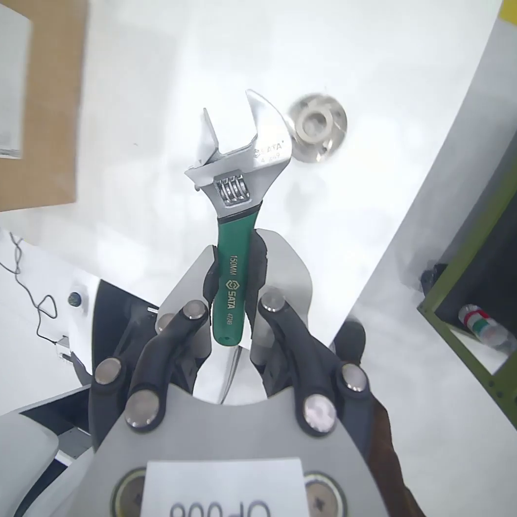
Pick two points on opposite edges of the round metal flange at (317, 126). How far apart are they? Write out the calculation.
Actual size: about 5.8 cm
Edges: (312, 94), (323, 160)
Size in the image = sqrt((323 - 312)^2 + (160 - 94)^2) = 67 px
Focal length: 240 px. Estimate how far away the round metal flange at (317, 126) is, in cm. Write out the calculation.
Distance = focal length * actual size / size in the image = 240 * 5.8 / 67 = 20.8 cm
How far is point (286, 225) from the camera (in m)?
0.243
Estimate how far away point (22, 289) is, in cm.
129.2
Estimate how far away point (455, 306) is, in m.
0.639
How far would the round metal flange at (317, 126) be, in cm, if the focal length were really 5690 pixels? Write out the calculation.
Distance = focal length * actual size / size in the image = 5690 * 5.8 / 67 = 492.6 cm
